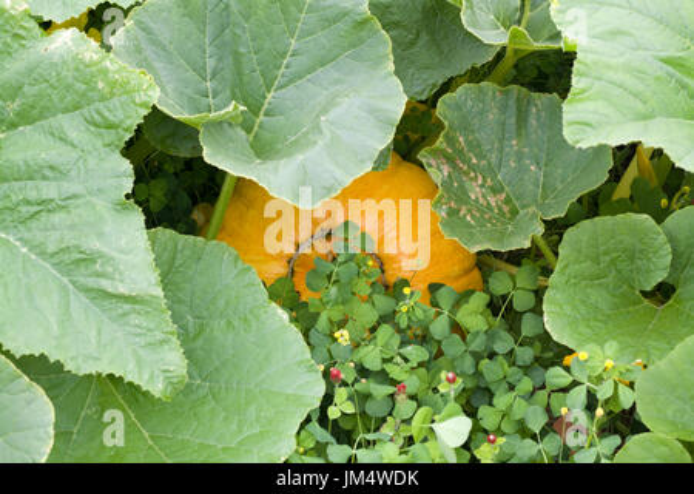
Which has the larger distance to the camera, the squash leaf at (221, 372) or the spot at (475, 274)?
spot at (475, 274)
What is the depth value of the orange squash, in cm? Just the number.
133.0
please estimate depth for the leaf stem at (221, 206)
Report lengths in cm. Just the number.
130.2
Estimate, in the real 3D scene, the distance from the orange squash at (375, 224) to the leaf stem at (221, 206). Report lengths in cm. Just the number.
16.0
